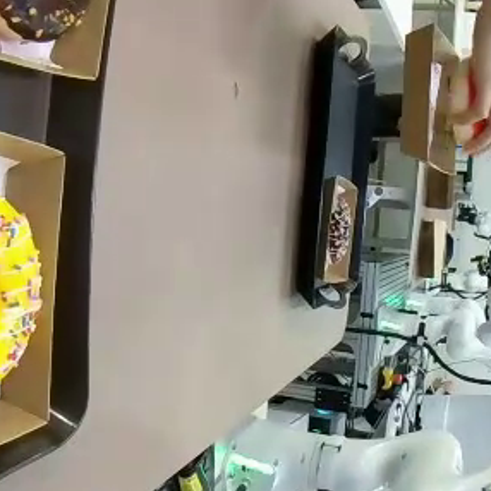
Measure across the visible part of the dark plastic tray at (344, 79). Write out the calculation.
True span ≈ 40.2 cm
Edge pixels: (325, 304), (347, 35)
Span in the image = √((347 − 325)² + (304 − 35)²) = 270 px
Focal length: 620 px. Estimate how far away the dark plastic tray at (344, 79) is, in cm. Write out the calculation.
Distance from the camera = focal length × true span ÷ span in the image = 620 × 40.2 ÷ 270 = 92.3 cm
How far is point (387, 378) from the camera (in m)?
2.98
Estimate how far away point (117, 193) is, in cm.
42.1
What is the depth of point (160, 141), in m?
0.47
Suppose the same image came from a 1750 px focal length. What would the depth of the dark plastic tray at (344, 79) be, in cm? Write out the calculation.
Distance from the camera = focal length × true span ÷ span in the image = 1750 × 40.2 ÷ 270 = 260.6 cm
